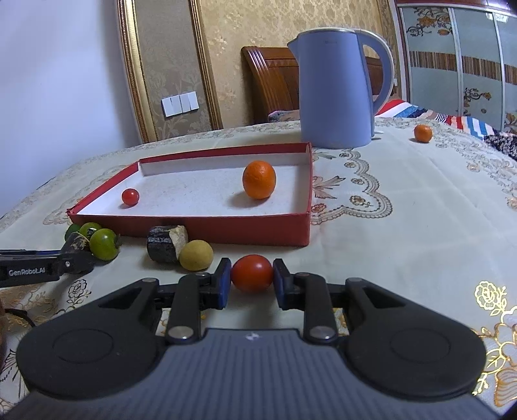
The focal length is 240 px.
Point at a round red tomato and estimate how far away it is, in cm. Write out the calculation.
Location: (252, 273)
Opposite edges: (252, 254), (252, 292)
Size in pixels = 292 - 254 = 38 px
Physical size ≈ 2.2 cm
Depth = focal length * physical size / size in pixels = 240 * 2.2 / 38 = 13.9 cm
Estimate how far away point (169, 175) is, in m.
0.413
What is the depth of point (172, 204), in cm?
31.5
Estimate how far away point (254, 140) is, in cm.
54.1
